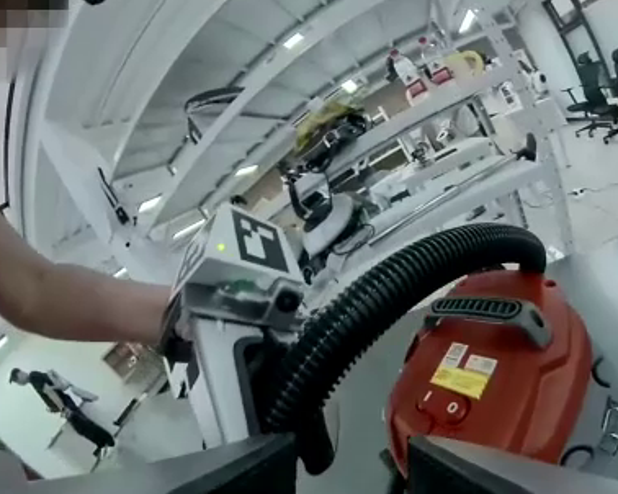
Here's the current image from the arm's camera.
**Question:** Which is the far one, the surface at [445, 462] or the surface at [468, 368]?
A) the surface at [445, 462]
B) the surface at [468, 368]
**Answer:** B)

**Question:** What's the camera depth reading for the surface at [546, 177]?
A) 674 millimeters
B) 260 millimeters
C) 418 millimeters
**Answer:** A)

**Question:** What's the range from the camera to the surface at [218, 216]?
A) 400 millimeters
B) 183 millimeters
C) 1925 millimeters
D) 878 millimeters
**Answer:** B)

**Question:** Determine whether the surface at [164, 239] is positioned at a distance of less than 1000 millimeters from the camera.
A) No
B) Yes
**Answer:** A)

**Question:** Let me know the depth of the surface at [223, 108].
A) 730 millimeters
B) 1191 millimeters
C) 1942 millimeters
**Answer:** B)

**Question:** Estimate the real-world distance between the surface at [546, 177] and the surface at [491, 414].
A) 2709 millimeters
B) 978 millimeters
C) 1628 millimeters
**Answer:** B)

